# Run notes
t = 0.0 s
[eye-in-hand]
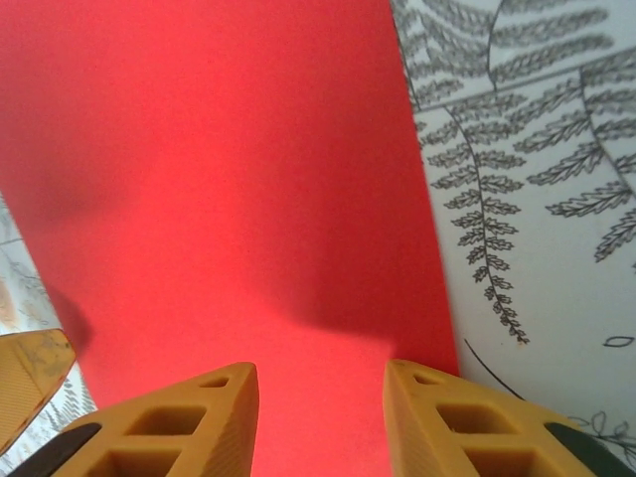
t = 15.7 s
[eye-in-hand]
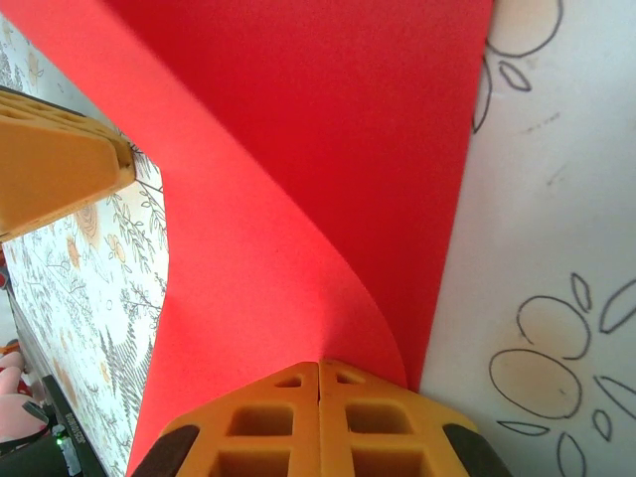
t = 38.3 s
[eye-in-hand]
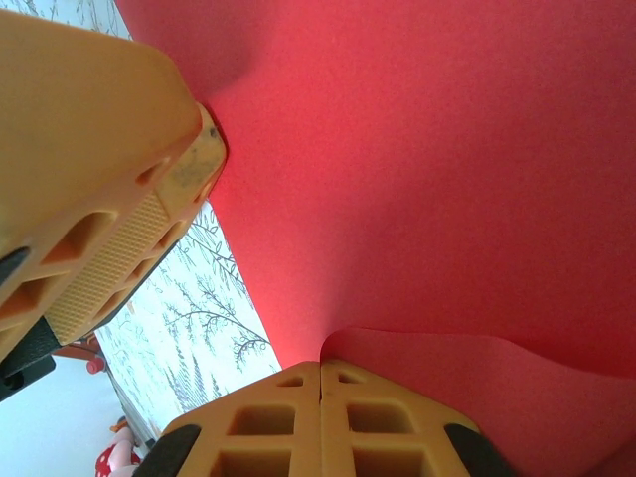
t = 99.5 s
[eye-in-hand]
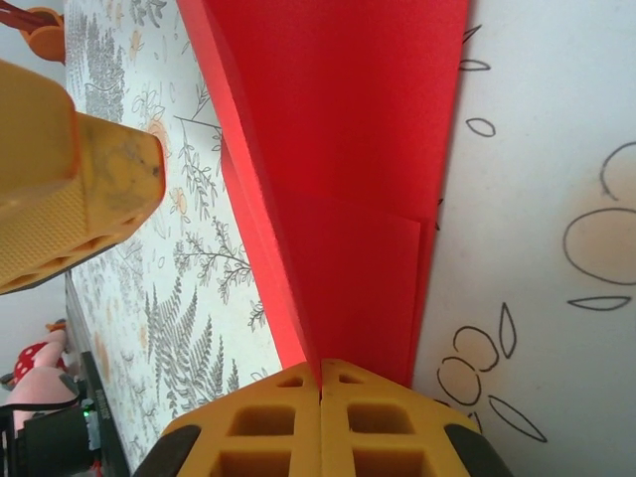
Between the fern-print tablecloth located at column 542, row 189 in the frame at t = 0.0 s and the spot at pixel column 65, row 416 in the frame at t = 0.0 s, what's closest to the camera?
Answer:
Looks like the fern-print tablecloth located at column 542, row 189 in the frame at t = 0.0 s.
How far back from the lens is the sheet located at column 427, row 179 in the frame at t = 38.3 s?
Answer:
Roughly 2.2 in.
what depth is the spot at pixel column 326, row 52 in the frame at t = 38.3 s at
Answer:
2.4 in, roughly.
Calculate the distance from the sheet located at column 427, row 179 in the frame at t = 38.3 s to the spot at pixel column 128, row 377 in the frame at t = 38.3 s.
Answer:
About 18.1 in apart.
